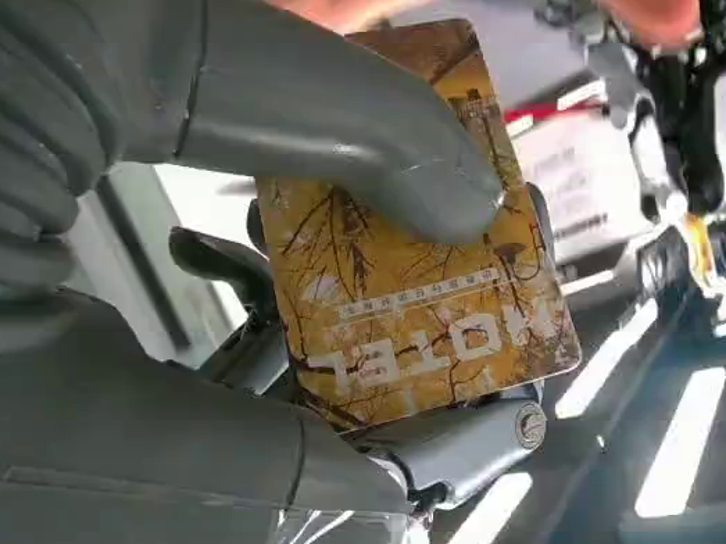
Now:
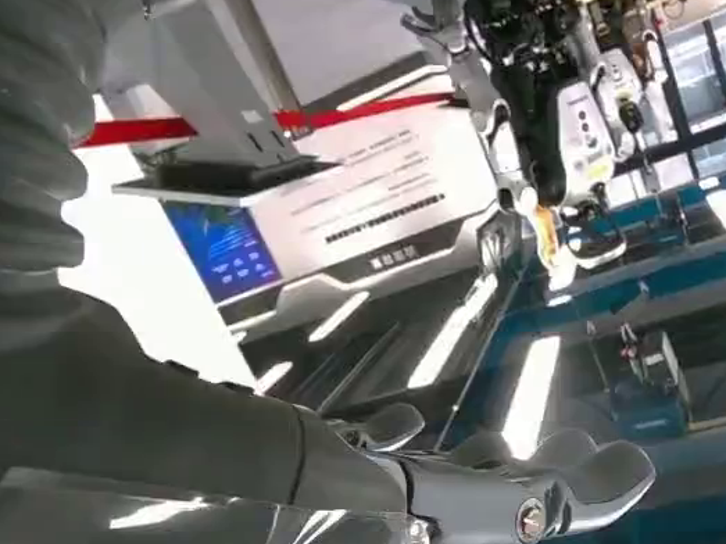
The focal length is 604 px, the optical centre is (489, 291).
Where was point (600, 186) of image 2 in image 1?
out of view
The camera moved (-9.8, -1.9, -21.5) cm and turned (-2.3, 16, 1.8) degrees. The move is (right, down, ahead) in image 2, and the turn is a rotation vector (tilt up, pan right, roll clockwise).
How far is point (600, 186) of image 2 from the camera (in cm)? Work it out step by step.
In image 1: out of view, so can't triangulate
Depth by eye ≈ 219.7 cm
